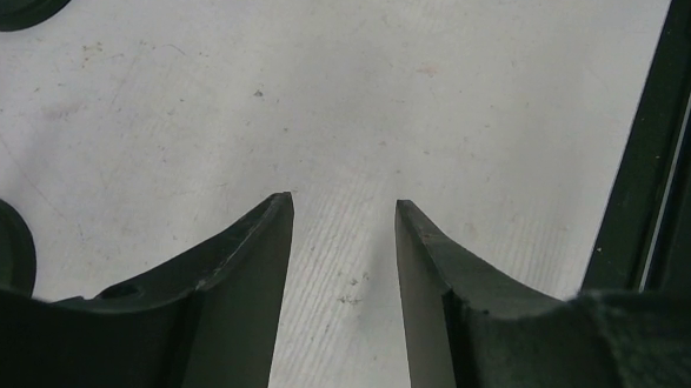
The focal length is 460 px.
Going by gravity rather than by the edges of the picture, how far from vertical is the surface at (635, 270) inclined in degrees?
88
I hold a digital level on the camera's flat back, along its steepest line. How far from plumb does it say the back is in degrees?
80
